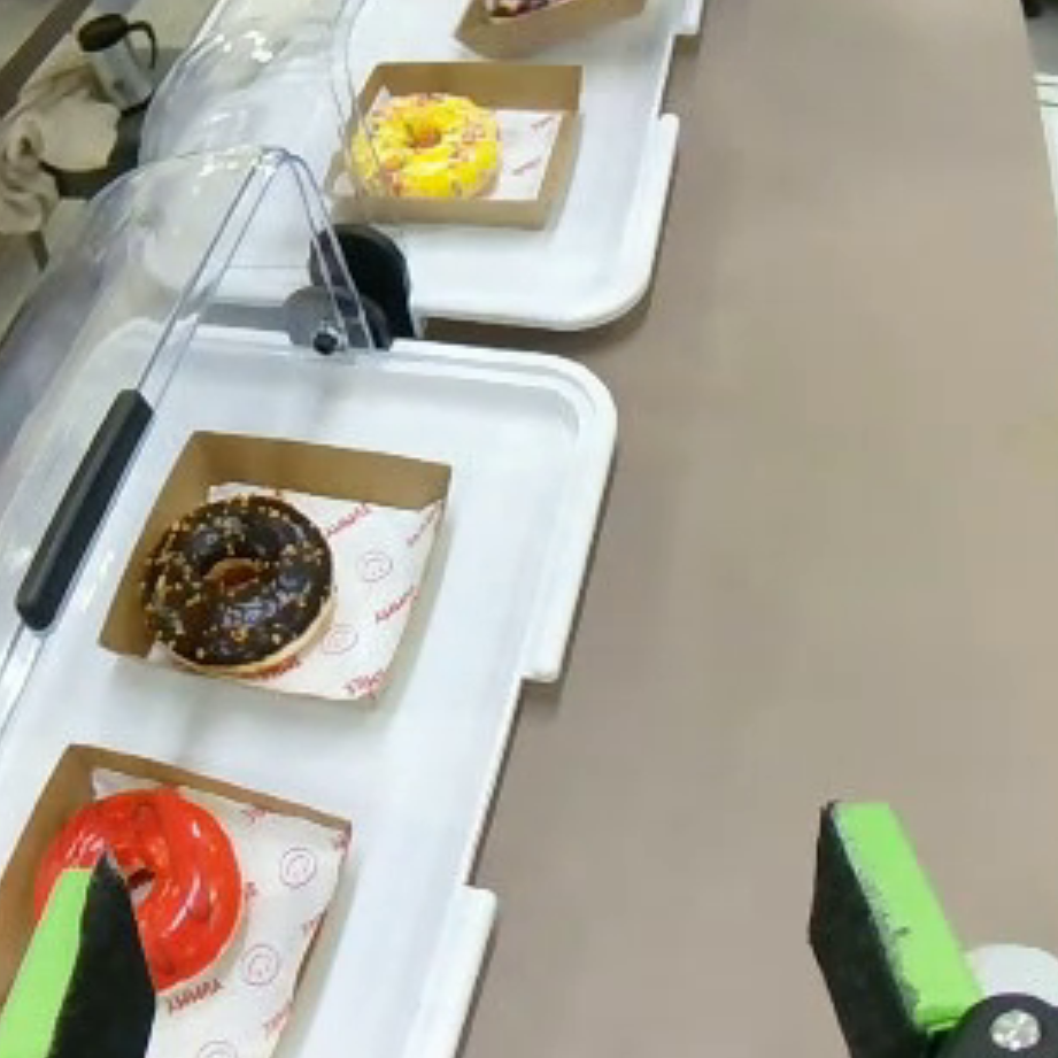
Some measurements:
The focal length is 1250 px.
Can you confirm whether the chocolate donut @ (x=239, y=580) is narrower than 4 centimetres? True or false?

False

With the camera as the reference point, is the brown cardboard box @ (x=508, y=84) closer or farther than the red donut @ (x=170, y=849)?

Farther

Given that the red donut @ (x=170, y=849) won't move, must the brown cardboard box @ (x=508, y=84) go left or right to reach it?

Left

Compared to the brown cardboard box @ (x=508, y=84), is the chocolate donut @ (x=239, y=580) more to the left or to the right in this photo?

Left

Up or down in the image: which way must the red donut @ (x=170, y=849) move to reach the brown cardboard box @ (x=508, y=84)?

Up

Taking the red donut @ (x=170, y=849) as the starting point, is the chocolate donut @ (x=239, y=580) up or down in the frame?

Up

